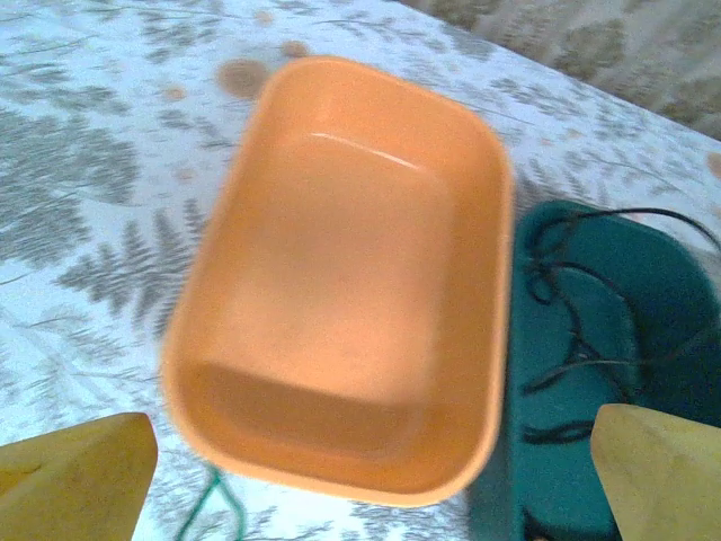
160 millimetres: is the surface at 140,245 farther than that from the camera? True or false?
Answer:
True.
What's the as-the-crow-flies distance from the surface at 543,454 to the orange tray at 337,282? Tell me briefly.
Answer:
Roughly 177 millimetres in a straight line.
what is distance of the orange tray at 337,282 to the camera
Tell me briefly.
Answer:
About 287 millimetres from the camera.
